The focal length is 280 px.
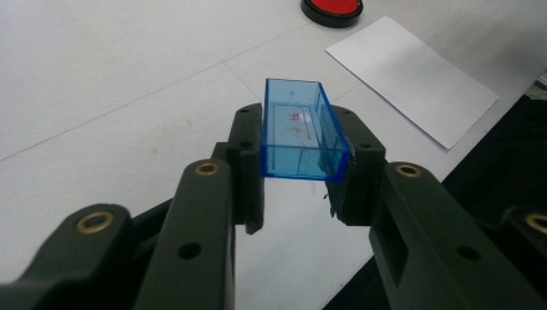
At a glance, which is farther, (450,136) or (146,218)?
(450,136)

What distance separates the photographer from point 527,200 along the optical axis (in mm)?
232

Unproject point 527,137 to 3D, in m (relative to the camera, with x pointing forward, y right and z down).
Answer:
(0.274, 0.249, -0.017)

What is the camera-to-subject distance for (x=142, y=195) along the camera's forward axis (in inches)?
7.23

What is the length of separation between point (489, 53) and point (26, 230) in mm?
447

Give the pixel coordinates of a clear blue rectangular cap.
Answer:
(299,132)

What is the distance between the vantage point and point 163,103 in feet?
0.731

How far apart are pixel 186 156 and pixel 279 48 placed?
5.69 inches

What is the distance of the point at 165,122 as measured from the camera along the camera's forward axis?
21.4cm

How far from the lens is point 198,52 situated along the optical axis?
0.257m

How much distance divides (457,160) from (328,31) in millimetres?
178

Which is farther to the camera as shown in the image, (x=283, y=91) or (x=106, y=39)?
(x=106, y=39)

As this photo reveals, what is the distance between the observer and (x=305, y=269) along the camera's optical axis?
6.87 inches

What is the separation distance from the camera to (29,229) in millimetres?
165

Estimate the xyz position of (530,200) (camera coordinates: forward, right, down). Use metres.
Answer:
(0.232, 0.214, 0.038)

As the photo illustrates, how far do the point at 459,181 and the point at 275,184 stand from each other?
161mm

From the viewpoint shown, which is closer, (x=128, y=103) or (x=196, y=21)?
(x=128, y=103)

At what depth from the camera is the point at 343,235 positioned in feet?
0.618
